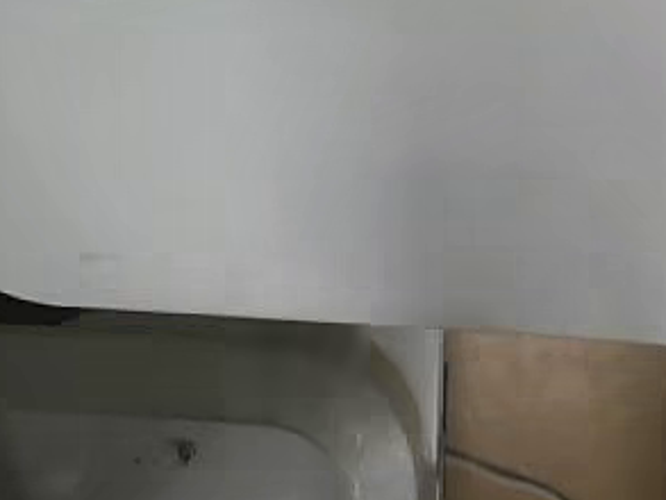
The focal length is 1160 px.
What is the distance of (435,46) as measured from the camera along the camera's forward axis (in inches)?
10.71

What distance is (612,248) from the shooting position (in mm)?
286

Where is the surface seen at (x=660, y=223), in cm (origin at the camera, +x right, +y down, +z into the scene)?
(7.9, -0.6, 28.2)

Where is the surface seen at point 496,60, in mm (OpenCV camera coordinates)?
(39, -45, 271)

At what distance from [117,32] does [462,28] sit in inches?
3.33

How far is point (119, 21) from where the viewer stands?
0.282m

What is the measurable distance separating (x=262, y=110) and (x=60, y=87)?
0.051m

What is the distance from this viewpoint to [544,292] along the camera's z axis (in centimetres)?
29.3

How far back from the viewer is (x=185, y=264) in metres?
0.305

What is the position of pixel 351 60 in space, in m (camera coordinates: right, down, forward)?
(0.004, -0.045, 0.277)

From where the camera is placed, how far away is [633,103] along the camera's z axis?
10.63 inches

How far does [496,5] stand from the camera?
26.6 cm

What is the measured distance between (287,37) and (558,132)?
69mm

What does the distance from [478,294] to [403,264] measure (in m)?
0.020

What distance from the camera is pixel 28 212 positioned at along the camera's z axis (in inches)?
12.07

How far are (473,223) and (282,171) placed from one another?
49mm

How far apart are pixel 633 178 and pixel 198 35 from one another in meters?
0.111

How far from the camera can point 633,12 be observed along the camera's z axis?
10.29 inches
